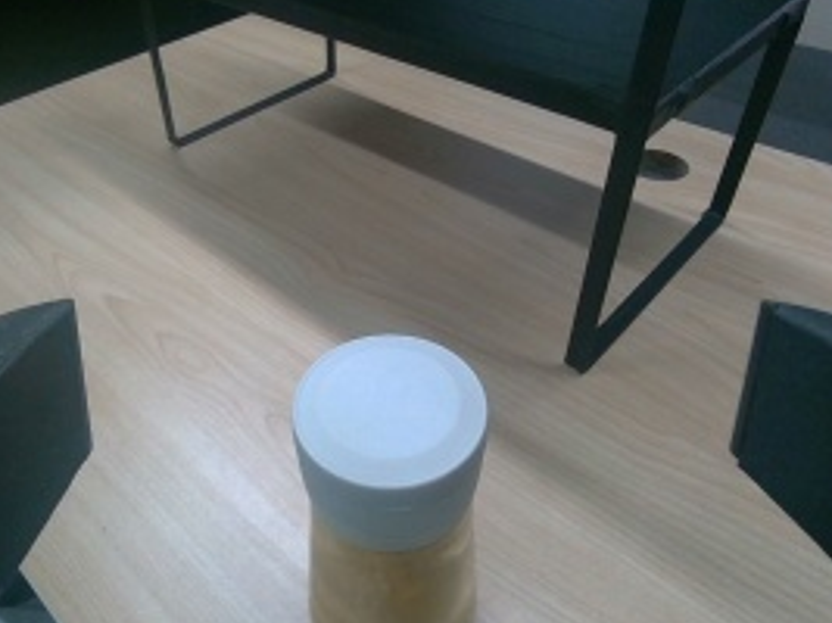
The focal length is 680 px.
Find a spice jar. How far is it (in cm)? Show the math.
Position in the image: (391, 506)
Edge pixels: (306, 492), (475, 492)
Apparent size = 475 - 306 = 169 px
Real size ≈ 5.7 cm
Depth = focal length × real size / apparent size = 680 × 5.7 / 169 = 22.9 cm
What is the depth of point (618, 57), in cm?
37.2
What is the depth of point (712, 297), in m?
0.495
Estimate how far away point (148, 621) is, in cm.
34.2
